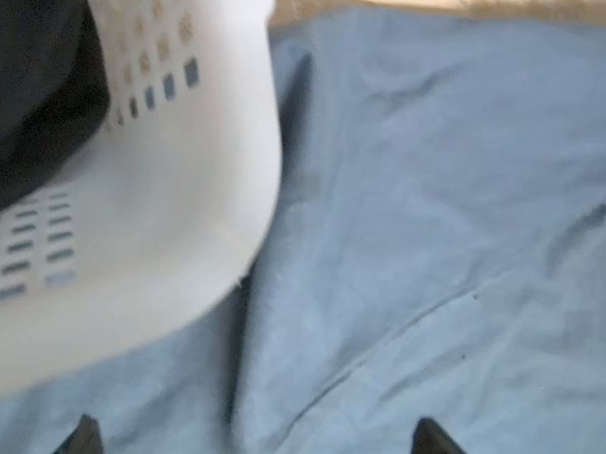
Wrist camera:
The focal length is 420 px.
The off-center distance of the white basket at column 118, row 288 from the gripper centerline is 0.029m left.
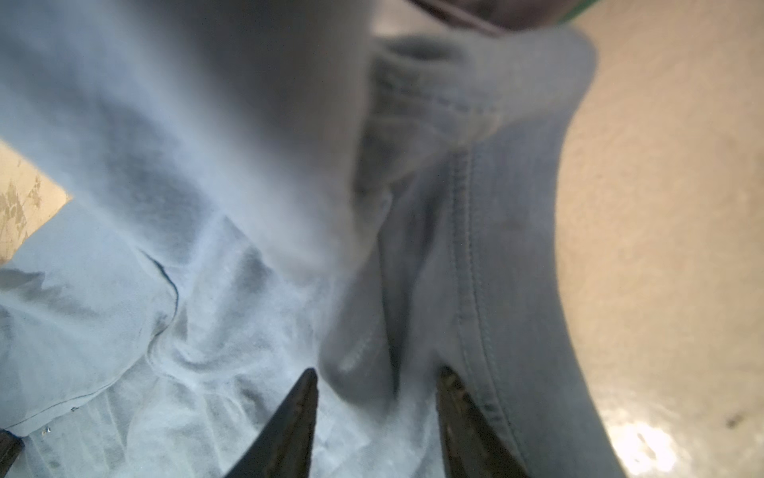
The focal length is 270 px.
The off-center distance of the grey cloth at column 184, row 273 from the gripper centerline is 0.095m left.
